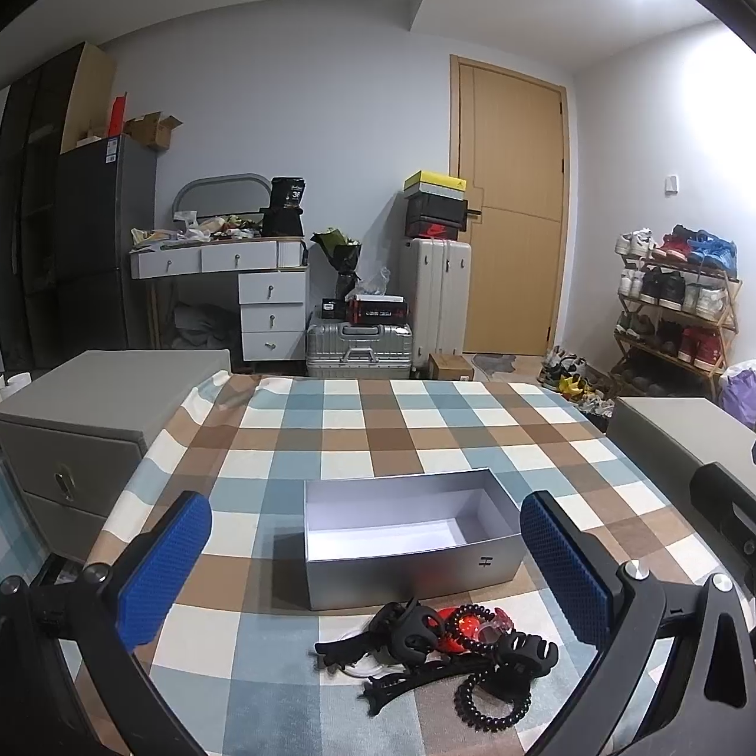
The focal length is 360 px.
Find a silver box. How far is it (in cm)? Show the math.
Pixel: (339, 349)
Edge pixels: (306, 348), (411, 348)
Apparent size = 411 - 306 = 105 px
Actual size ≈ 47.5 cm
Distance = focal length * actual size / apparent size = 360 * 47.5 / 105 = 162.9 cm
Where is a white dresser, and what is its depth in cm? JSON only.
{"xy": [270, 270], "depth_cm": 167.4}
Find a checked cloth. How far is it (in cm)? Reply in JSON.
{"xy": [232, 658], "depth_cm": 20.1}
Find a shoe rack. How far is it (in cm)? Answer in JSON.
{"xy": [634, 262], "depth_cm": 134.9}
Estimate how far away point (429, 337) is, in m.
1.824
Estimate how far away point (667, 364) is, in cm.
130.9
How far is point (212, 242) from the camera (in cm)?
159.5
